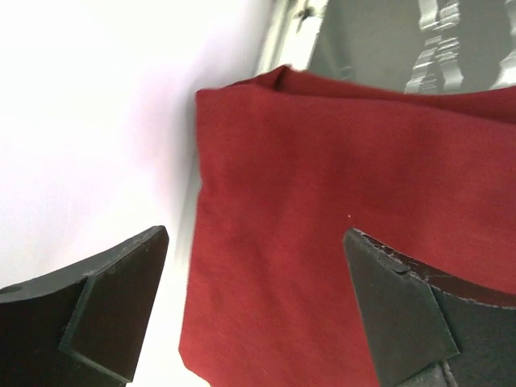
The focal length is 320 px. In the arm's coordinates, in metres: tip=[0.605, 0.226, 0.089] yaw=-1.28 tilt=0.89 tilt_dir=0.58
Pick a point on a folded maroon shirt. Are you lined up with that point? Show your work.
Folded maroon shirt: at (322, 177)
Where the gripper would land if it went straight down: (284, 225)
Offset right in the image ≈ 0.023 m
Offset up in the image ≈ 0.030 m
Image right, in the arm's axes = (cos(yaw), sin(yaw)) = (cos(-1.28), sin(-1.28)) = (0.287, -0.958)
Image up, in the arm's axes = (-sin(yaw), cos(yaw)) = (0.958, 0.287)
Move = offset right × image right + offset up × image up = 0.023 × (0.287, -0.958) + 0.030 × (0.958, 0.287) = (0.035, -0.013) m
New position = tip + move = (0.605, 0.226) + (0.035, -0.013) = (0.640, 0.213) m
Distance to move = √(0.035² + (-0.013)²) = 0.037 m
Lined up (within 0.02 m)? 0.037 ≥ 0.02, so no
